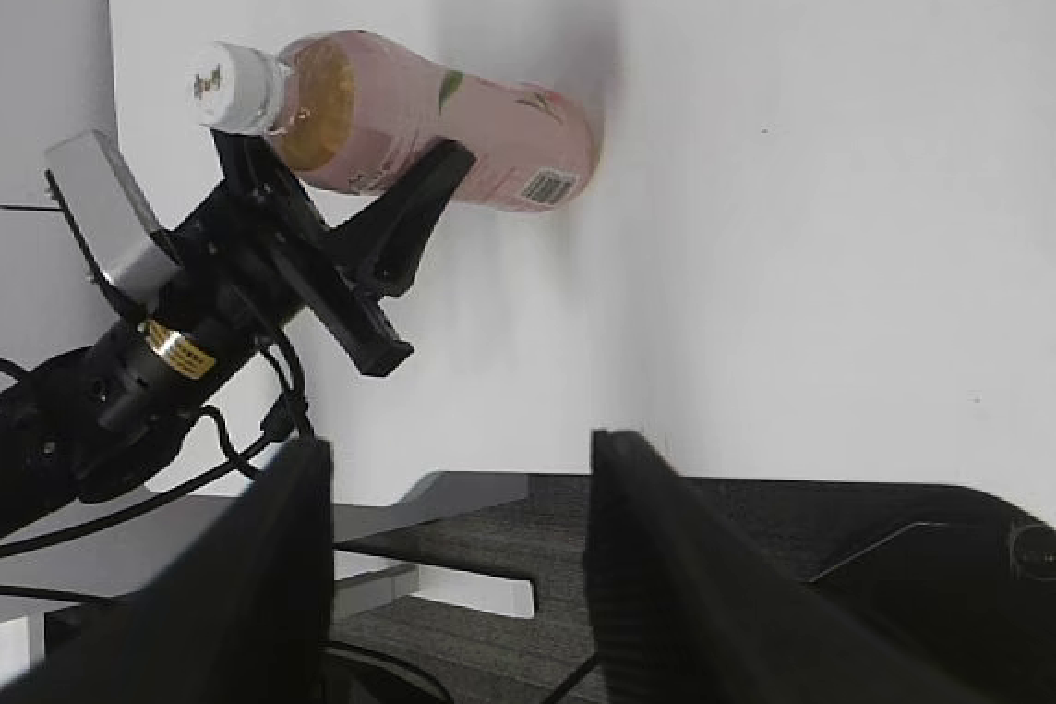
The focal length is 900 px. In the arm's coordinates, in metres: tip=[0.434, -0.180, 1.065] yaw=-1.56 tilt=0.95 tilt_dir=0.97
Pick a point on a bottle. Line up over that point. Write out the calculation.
Bottle: at (429, 119)
Spot straight below the gripper: right of the image
Gap right in the image ~ -0.189 m
Gap up in the image ~ 0.119 m
Image right, in the arm's axes = (cos(yaw), sin(yaw)) = (cos(-1.56), sin(-1.56)) = (0.011, -1.000)
Image up, in the arm's axes = (-sin(yaw), cos(yaw)) = (1.000, 0.011)
Move = gap right * image right + gap up * image up = -0.189 * (0.011, -1.000) + 0.119 * (1.000, 0.011) = (0.117, 0.190) m
Target = tip + move = (0.434, -0.180) + (0.117, 0.190) = (0.551, 0.010) m
Distance to move = sqrt(0.117**2 + 0.190**2) = 0.223 m
Lined up already (within 0.02 m)? 0.223 >= 0.02, so no
